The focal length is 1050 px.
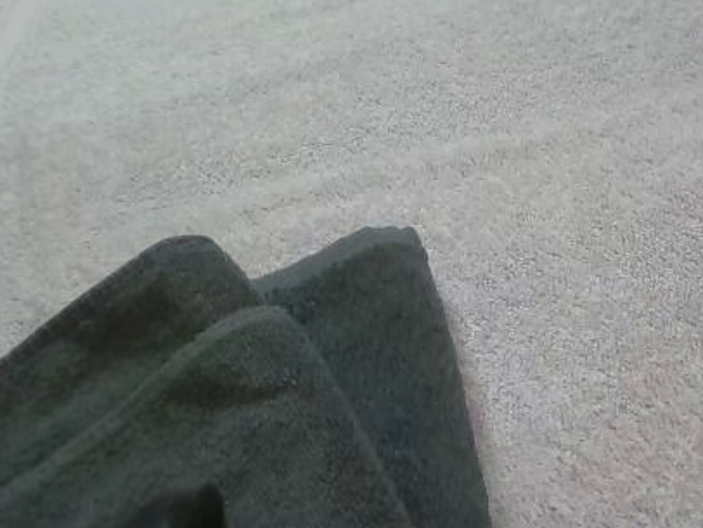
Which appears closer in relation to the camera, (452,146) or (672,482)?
(672,482)

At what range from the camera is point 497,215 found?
1.180 ft

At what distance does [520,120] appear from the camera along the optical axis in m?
0.391

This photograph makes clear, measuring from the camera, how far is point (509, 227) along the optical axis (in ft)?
1.163

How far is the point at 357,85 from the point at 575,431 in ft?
0.623

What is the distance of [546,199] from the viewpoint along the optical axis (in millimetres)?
360

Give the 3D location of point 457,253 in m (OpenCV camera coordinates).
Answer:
(0.036, -0.004, 0.352)

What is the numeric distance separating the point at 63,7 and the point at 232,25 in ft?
0.309

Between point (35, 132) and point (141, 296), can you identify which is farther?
point (35, 132)

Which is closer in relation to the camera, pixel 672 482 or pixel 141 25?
pixel 672 482

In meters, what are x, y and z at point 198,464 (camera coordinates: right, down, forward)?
(-0.040, 0.053, 0.282)

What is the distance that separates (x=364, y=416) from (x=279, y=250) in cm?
9.9

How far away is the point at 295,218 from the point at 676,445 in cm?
16.1

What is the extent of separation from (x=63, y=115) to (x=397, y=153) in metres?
0.153

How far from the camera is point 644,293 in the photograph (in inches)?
12.66

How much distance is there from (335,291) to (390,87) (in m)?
0.132

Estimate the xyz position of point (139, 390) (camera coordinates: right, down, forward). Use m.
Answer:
(-0.059, 0.035, 0.300)

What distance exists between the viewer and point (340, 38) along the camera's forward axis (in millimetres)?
452

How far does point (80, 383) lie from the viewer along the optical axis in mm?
320

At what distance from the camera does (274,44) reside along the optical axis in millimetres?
461

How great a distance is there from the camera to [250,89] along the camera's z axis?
44.2 centimetres
